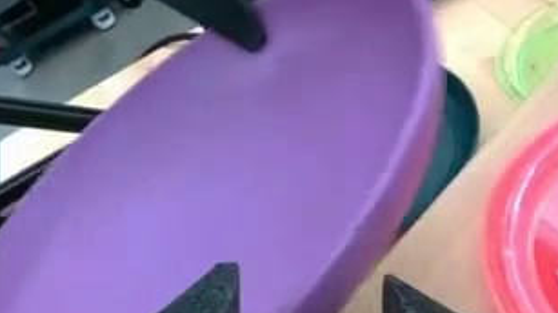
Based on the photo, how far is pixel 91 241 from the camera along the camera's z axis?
0.825ft

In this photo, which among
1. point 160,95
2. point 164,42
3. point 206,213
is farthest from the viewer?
point 164,42

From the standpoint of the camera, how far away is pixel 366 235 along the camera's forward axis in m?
0.125

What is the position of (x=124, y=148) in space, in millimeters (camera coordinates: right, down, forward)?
(-73, -4, 273)

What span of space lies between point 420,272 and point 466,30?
0.371m

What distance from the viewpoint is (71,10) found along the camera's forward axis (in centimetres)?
269.7

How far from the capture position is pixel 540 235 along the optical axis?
0.263 meters

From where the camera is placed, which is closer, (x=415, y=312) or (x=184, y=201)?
(x=415, y=312)

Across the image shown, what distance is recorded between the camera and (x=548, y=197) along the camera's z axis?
27.3cm

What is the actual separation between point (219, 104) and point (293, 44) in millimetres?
43

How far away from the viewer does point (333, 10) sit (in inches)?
8.77

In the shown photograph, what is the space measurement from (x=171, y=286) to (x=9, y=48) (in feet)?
9.050

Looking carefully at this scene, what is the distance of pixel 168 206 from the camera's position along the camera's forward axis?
24.9cm

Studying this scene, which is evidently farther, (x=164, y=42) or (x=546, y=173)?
(x=164, y=42)

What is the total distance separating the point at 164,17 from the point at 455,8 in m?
2.059

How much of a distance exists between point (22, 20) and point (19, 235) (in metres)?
2.742

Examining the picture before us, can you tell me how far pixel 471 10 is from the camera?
1.949ft

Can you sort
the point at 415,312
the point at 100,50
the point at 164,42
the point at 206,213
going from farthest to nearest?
1. the point at 100,50
2. the point at 164,42
3. the point at 206,213
4. the point at 415,312

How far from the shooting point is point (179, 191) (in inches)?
9.86

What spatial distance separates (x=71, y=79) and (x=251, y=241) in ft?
8.041

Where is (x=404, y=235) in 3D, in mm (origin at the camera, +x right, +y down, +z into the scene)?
(61, 39, 290)

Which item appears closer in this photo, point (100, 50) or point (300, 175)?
point (300, 175)

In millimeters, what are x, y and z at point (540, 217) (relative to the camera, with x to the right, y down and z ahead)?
(117, 28, 269)
